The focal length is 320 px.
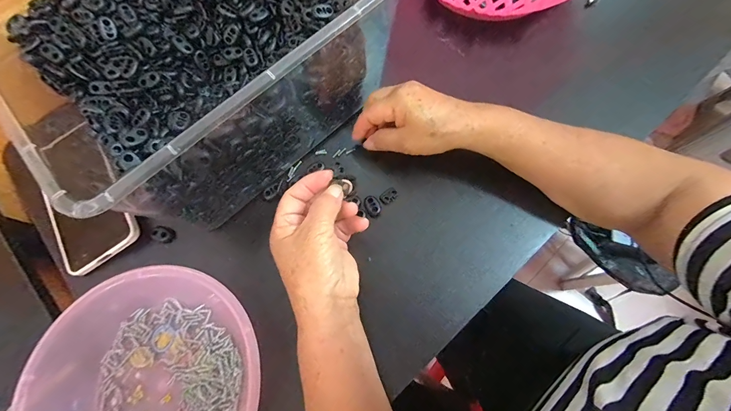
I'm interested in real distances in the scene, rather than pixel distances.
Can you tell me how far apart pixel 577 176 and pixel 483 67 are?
0.919m

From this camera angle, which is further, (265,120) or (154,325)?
(154,325)

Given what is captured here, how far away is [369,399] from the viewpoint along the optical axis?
0.760 feet

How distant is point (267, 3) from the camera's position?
32.9 cm

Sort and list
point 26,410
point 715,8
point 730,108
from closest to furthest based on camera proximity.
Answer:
point 26,410 → point 715,8 → point 730,108

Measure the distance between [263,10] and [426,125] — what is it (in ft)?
0.688

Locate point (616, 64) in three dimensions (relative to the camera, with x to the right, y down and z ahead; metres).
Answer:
(0.698, -0.393, 0.890)

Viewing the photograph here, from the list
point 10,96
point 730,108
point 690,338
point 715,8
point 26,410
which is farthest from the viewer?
point 730,108

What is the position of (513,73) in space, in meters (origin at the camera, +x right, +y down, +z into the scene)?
(0.481, -0.431, 1.042)

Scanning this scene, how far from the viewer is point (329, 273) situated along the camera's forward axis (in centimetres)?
23.3

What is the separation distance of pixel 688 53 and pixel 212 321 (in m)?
1.160

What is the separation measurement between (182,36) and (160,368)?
0.318 meters

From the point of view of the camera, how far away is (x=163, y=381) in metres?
0.280

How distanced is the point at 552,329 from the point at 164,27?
0.605 metres

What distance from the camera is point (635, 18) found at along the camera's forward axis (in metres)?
0.770

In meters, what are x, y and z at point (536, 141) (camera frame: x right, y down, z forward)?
(0.149, -0.055, 0.278)

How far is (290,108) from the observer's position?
0.889ft

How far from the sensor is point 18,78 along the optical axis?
30.0 cm

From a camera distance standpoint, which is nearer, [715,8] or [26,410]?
[26,410]

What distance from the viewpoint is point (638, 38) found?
807mm

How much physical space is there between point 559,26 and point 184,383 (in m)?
1.107

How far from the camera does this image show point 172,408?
0.274 meters

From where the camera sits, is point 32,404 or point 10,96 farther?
point 10,96
